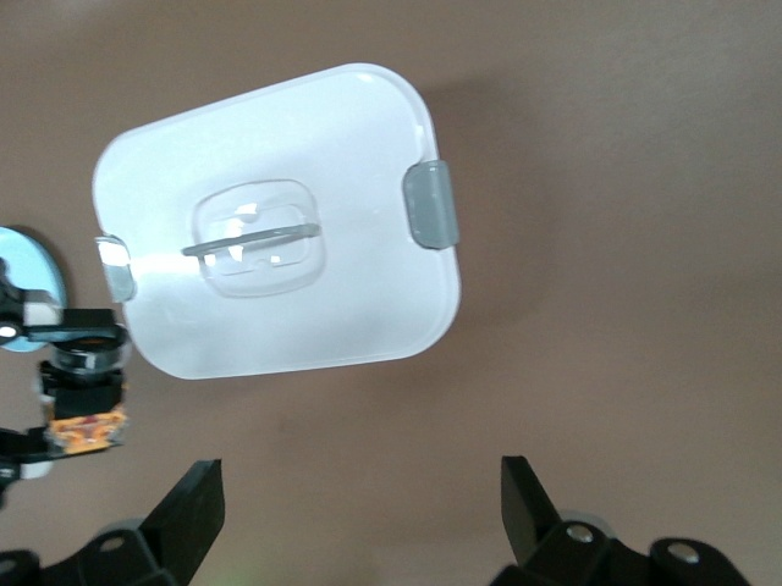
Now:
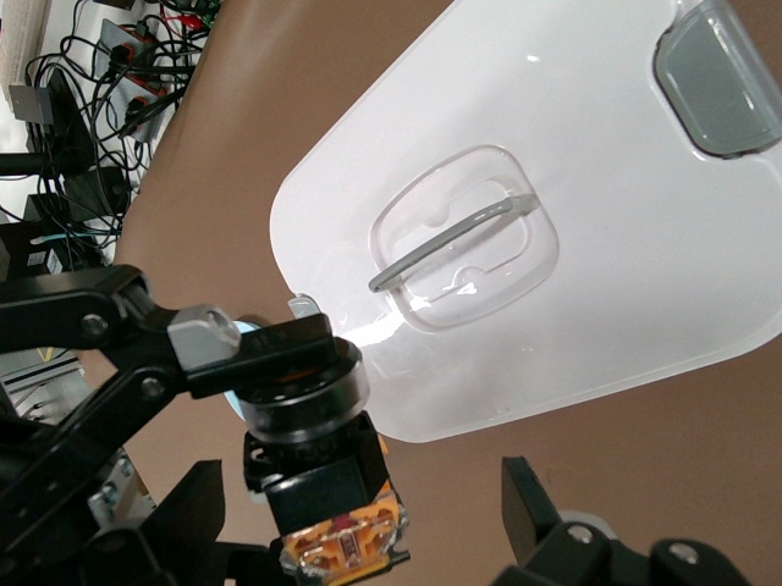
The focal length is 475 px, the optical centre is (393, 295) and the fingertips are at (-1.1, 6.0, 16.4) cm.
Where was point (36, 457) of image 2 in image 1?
out of view
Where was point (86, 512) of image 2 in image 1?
out of view
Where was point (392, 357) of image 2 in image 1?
[183, 308]
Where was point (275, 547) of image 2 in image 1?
[41, 427]
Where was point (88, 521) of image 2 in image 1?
out of view
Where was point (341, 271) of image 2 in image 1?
[158, 229]
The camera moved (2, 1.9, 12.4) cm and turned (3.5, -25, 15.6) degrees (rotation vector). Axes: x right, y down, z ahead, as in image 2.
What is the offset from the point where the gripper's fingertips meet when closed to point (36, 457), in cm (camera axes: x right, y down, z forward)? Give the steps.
Same point in image 1: out of view, so can't triangulate
Estimated depth ≈ 15.8 cm
Right of the camera ≈ -12.1 cm
Down from the camera ≈ 5.5 cm
Offset = (right, down, depth) - fingertips = (-12.1, 5.5, 15.8) - (-1.1, 6.0, 16.4) = (-11.0, -0.5, -0.6) cm
Between the fingers? no
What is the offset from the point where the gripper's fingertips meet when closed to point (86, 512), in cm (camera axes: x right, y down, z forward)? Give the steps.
Same point in image 1: out of view, so can't triangulate
Estimated depth ≈ 16.5 cm
Right of the camera ≈ -10.8 cm
Down from the camera ≈ 7.7 cm
Offset = (right, down, depth) - fingertips = (-10.8, 7.7, 16.5) - (-1.1, 6.0, 16.4) = (-9.7, 1.7, 0.1) cm
Between the fingers? no
